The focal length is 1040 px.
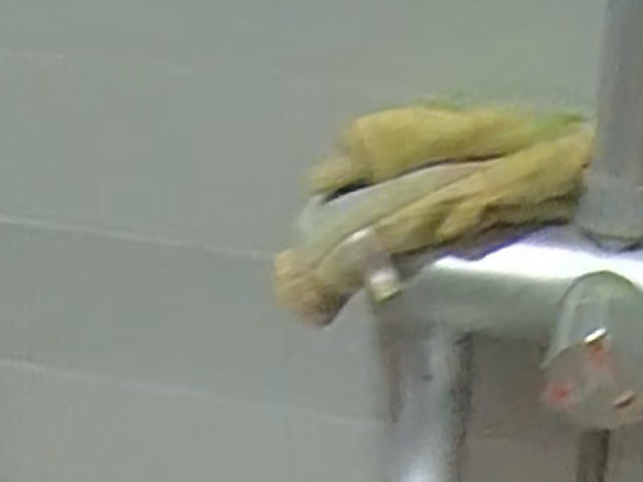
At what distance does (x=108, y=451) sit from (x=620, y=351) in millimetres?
417

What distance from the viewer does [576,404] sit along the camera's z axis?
1.254 ft

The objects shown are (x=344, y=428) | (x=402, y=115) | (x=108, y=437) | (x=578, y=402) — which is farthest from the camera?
(x=108, y=437)

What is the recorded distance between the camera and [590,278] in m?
0.41

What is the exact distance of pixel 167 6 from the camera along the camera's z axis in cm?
52.1

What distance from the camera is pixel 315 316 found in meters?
0.48

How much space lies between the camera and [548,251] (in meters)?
0.43

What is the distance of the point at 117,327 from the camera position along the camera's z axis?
2.167ft

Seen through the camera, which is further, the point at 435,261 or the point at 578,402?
the point at 435,261

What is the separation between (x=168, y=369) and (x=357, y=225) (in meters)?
0.27

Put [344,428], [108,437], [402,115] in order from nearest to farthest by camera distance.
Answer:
[402,115] → [344,428] → [108,437]

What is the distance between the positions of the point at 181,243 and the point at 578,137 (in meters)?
0.28

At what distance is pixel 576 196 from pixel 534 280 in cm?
3.9

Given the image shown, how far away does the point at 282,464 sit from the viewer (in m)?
0.65

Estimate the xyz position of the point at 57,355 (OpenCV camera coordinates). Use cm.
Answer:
(-16.4, 7.1, 67.3)

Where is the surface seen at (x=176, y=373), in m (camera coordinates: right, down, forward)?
(-0.089, 0.082, 0.658)

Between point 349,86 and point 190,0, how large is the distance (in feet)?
0.36

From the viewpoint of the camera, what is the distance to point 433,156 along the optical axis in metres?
0.42

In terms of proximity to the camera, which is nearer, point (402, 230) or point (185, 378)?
point (402, 230)

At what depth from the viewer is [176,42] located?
57.2 cm

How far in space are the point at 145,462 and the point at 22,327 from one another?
0.381 feet

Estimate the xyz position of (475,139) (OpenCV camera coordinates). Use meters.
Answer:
(0.063, -0.042, 0.420)

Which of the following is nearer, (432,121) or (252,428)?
(432,121)
